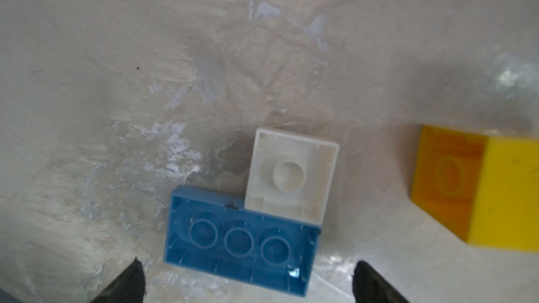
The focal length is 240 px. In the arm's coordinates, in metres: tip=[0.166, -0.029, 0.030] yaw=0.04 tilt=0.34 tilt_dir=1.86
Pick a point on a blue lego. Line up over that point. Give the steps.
Blue lego: at (241, 240)
Going straight down, the gripper lands at: (247, 258)
Gap right in the image ≈ -0.003 m
Gap up in the image ≈ 0.008 m
Image right, in the arm's axes = (cos(yaw), sin(yaw)) = (cos(0.04), sin(0.04)) = (0.999, 0.040)
Image up, in the arm's axes = (-sin(yaw), cos(yaw)) = (-0.040, 0.999)
Move = gap right · image right + gap up · image up = -0.003 · (0.999, 0.040) + 0.008 · (-0.040, 0.999) = (-0.003, 0.008) m
Goal = tip + move = (0.166, -0.029) + (-0.003, 0.008) = (0.163, -0.021) m
Distance to move = √((-0.003)² + 0.008²) = 0.009 m
Lined up before the move (within 0.02 m)? 0.009 < 0.02, so yes
